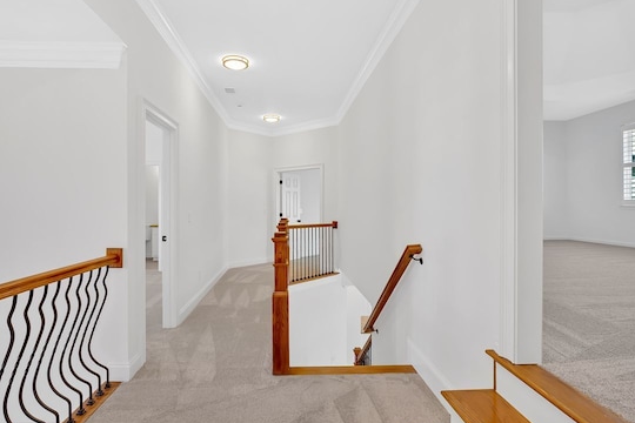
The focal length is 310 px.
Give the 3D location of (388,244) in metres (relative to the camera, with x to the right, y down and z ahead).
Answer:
(0.77, 0.37, 3.42)

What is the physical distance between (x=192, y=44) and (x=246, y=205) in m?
3.56

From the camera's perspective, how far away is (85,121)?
2255 mm

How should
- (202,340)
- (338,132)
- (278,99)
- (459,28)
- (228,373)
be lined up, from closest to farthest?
(459,28) → (228,373) → (202,340) → (278,99) → (338,132)

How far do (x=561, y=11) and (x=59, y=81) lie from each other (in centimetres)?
437

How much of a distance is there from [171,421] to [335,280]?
4.43 metres

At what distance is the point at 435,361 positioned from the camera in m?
2.22

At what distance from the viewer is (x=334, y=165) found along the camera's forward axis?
6159 mm

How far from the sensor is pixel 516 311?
4.74 feet

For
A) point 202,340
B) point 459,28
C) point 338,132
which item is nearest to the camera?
point 459,28

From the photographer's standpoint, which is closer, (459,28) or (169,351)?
(459,28)

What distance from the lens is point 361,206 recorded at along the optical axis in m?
4.53

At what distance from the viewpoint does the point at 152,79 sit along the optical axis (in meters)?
2.68

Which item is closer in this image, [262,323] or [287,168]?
[262,323]

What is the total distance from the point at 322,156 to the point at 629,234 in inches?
203

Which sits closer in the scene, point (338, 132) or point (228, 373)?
point (228, 373)

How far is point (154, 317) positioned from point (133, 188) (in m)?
1.97

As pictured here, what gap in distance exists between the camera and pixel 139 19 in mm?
2461

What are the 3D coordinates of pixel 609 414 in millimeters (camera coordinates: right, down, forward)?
(975, 681, 1071)

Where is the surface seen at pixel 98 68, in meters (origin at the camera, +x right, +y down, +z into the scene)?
(-1.67, -1.09, 2.26)

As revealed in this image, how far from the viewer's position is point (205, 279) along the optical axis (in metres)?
4.47

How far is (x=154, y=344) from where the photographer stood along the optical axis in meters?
2.84

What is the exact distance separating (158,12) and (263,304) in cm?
343
